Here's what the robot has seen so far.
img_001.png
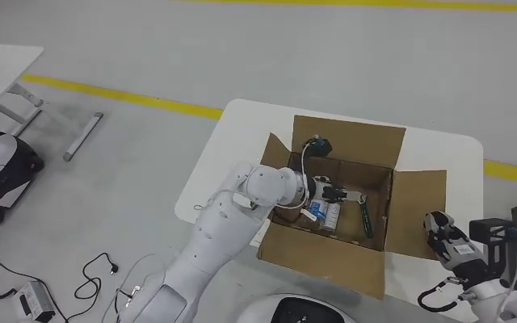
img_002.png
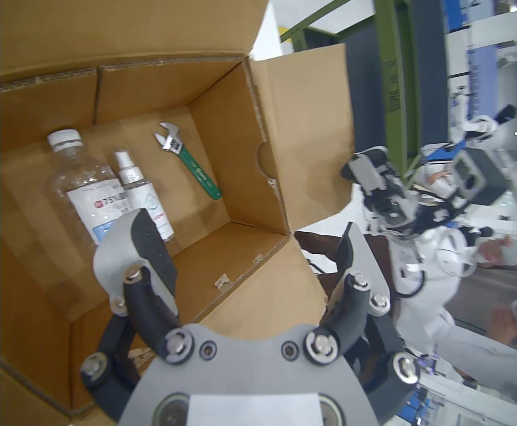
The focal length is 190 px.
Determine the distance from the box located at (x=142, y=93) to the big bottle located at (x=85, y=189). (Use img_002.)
12.2 cm.
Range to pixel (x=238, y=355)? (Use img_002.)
5.6 cm.
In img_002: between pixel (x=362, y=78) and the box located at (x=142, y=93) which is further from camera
Pixel (x=362, y=78).
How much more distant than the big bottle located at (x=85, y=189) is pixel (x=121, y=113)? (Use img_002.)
3.5 cm.
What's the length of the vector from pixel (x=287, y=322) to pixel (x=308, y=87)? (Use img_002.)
30.4 cm.
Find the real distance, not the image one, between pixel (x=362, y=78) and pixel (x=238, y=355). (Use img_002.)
130.0 cm.
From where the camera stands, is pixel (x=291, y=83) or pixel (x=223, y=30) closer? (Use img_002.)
Pixel (x=223, y=30).
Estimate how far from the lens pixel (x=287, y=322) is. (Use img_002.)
24.8 cm.
